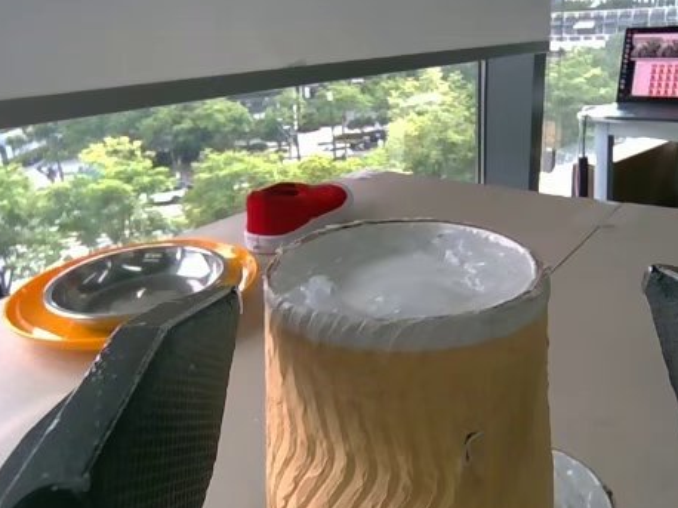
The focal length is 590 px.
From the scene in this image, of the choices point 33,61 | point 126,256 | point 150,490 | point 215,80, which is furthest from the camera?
point 215,80

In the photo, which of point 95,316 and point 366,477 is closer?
point 366,477

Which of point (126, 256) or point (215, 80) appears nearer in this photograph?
point (126, 256)

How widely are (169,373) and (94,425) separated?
0.01 meters

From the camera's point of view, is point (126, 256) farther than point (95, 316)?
Yes

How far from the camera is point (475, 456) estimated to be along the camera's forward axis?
9.6 cm

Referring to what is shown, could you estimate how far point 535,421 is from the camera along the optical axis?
0.339ft

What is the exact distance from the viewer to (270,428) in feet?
0.37

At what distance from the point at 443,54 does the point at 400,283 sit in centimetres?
114.5

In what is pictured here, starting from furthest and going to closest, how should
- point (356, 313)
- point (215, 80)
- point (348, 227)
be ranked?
1. point (215, 80)
2. point (348, 227)
3. point (356, 313)

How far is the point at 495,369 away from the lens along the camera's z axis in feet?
0.31

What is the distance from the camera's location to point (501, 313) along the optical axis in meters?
0.09

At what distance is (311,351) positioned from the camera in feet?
0.31

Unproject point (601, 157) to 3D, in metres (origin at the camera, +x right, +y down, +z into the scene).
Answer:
(0.587, -0.216, 1.275)

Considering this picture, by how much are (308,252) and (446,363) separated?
0.04m

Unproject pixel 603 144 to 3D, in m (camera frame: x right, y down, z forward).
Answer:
(0.579, -0.241, 1.249)

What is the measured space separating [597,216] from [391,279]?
61.1 cm

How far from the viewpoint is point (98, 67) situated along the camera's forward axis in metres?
0.74

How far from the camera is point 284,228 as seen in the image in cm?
63.3

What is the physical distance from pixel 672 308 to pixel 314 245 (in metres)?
0.07

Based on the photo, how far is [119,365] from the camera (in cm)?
7.1

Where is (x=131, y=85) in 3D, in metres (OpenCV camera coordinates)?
(-0.262, -0.214, 0.774)
